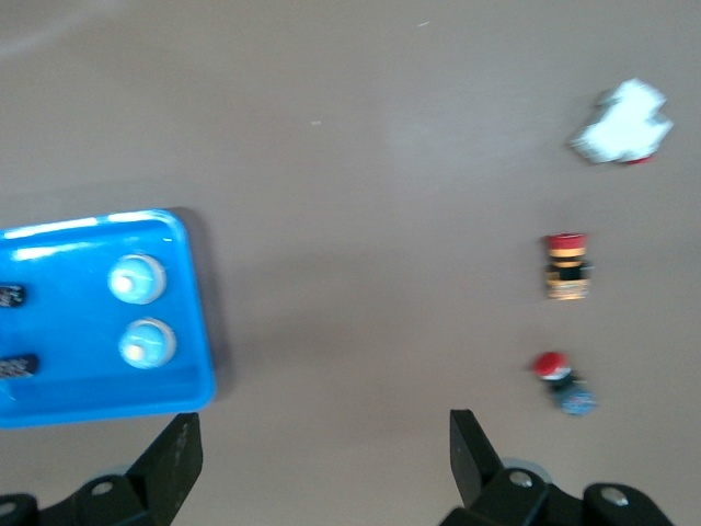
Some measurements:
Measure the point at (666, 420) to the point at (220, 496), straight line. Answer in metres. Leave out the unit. 0.612
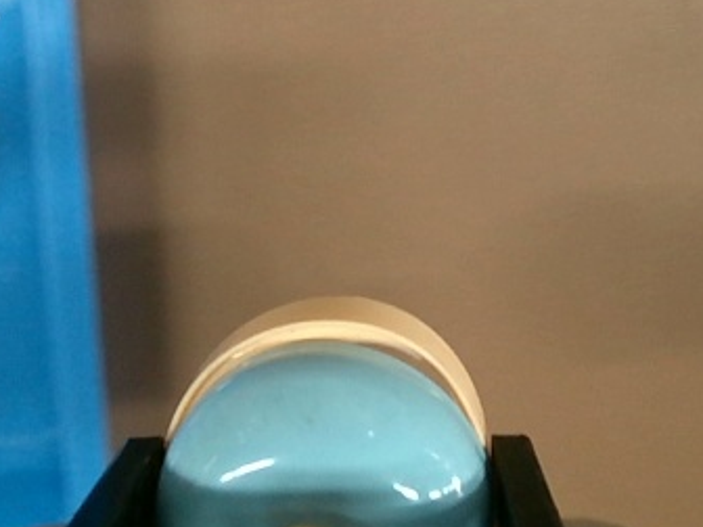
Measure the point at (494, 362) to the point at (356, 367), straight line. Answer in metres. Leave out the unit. 0.188
